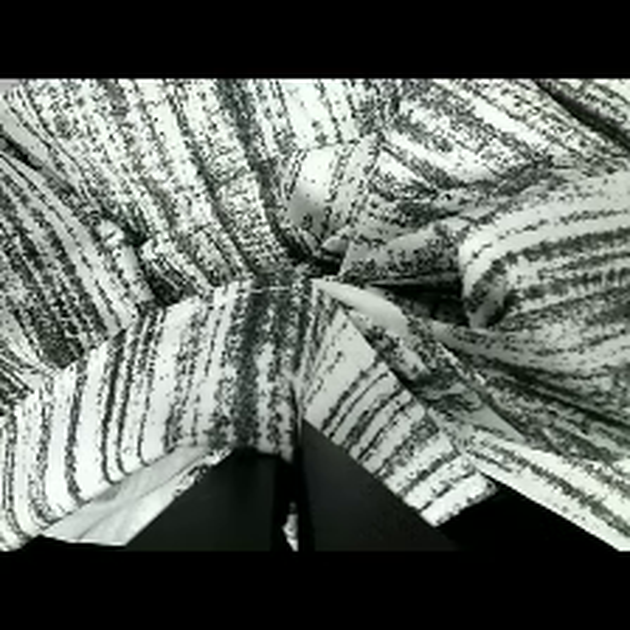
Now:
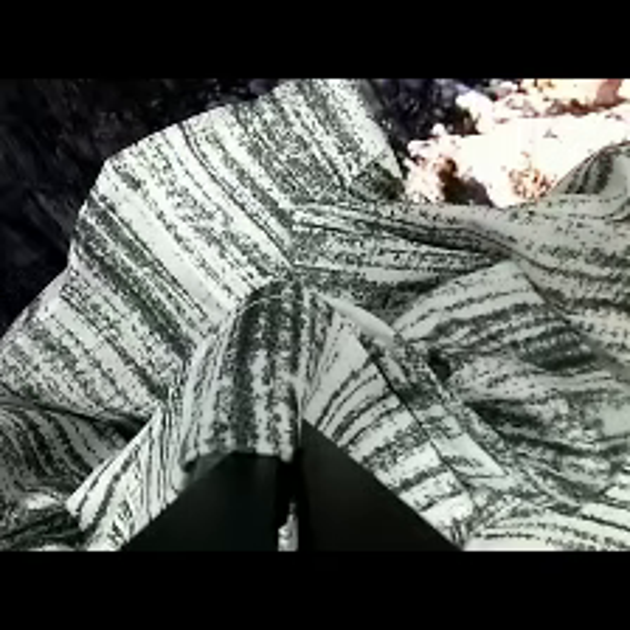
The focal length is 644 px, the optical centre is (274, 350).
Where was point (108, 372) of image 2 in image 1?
[160, 136]
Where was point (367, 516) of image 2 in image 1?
on the gripper
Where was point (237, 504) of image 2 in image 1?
on the gripper
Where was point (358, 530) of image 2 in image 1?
on the gripper
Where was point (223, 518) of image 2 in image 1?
on the gripper
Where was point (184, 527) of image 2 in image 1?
on the gripper
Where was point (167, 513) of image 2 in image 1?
on the gripper
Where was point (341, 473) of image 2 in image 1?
on the gripper
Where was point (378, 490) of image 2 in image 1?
on the gripper
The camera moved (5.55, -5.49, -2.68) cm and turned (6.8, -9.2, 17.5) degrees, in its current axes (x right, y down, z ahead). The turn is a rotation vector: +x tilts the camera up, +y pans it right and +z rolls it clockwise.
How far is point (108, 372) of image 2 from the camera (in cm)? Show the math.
Same point in image 1: (160, 136)
Lens distortion: small
Corrected for the turn = (160, 136) rotated by (-6.8, 9.2, -17.5) degrees = (220, 247)
Parallax in y = 247 − 372 = -125 px
Pixels from centre = 247 − 350 = -103 px
Depth = (focal length × move down − pixels from centre × move ahead) ÷ parallax = (644 × (-5.49) − (-103) × (-2.68)) ÷ (-125) = (-3535.56 − 276.04) ÷ (-125) = -3811.6 ÷ (-125) = 30.5 cm
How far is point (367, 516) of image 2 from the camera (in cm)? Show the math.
Same point in image 1: it moves with the camera, so can't triangulate
Estimated depth ≈ 9.7 cm
